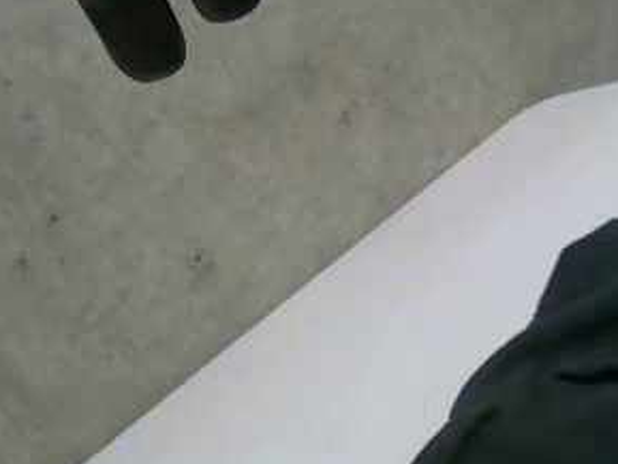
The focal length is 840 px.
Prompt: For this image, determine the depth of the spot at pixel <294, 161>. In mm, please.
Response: ~789 millimetres

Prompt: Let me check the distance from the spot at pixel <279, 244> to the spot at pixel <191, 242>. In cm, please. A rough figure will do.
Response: ~8 centimetres

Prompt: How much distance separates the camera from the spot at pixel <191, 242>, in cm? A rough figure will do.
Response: ~74 centimetres

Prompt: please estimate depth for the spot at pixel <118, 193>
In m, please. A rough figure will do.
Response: ~0.71 metres

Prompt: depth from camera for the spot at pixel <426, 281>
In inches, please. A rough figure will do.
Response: ~24 inches

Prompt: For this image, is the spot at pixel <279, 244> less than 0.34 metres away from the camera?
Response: No

